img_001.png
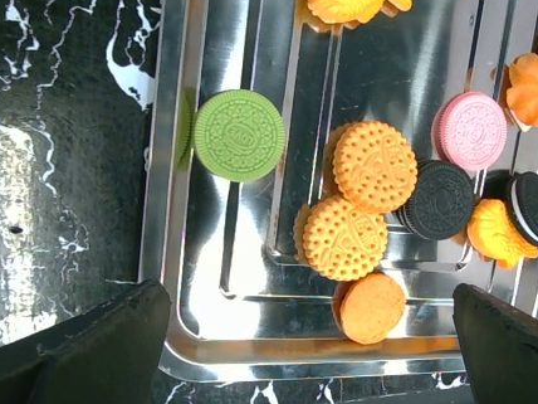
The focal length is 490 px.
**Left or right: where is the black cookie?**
Right.

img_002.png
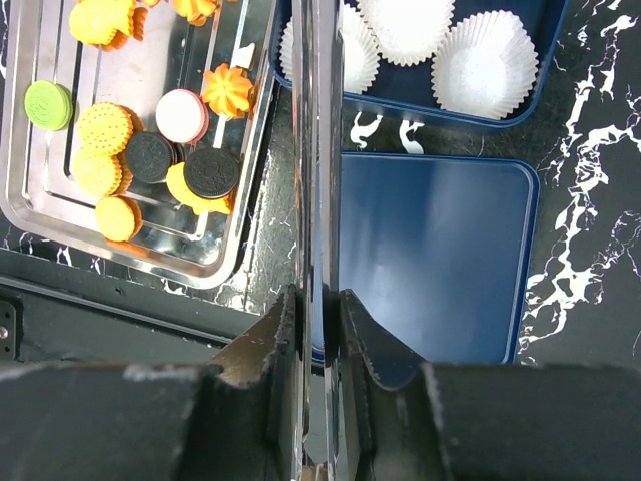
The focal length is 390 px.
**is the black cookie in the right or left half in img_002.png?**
Left.

